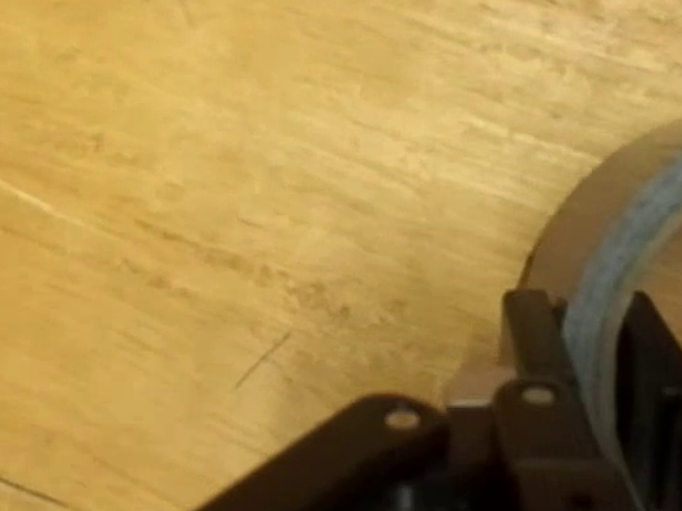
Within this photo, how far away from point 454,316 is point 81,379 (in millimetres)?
86

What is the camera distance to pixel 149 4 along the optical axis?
0.212m

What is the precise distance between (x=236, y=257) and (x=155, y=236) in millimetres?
19

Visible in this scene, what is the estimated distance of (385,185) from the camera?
21.0cm

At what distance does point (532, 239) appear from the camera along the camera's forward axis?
0.206 m

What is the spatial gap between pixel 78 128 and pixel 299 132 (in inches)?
1.95

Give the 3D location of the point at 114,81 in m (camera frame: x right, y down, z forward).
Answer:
(-0.050, -0.039, 0.215)

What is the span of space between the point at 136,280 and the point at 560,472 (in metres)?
0.138

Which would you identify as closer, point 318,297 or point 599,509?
point 599,509

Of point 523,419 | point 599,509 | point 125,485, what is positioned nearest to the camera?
point 599,509

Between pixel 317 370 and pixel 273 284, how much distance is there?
0.071ft

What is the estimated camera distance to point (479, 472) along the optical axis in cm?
12.0

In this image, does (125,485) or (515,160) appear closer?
(515,160)

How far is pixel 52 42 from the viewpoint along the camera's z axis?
21.6 cm

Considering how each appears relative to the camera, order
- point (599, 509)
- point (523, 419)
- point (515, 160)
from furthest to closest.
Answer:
point (515, 160) > point (523, 419) > point (599, 509)

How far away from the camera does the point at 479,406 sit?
0.134m

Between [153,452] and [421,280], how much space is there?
0.241ft

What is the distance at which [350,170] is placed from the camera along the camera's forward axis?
0.692 ft

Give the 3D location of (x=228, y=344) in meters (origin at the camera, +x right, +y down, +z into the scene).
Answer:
(-0.025, 0.020, 0.219)

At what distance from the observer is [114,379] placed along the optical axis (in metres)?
0.223

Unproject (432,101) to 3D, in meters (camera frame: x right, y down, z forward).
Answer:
(0.020, -0.034, 0.206)

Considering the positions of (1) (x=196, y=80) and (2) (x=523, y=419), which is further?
(1) (x=196, y=80)

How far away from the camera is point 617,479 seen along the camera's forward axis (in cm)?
10.0
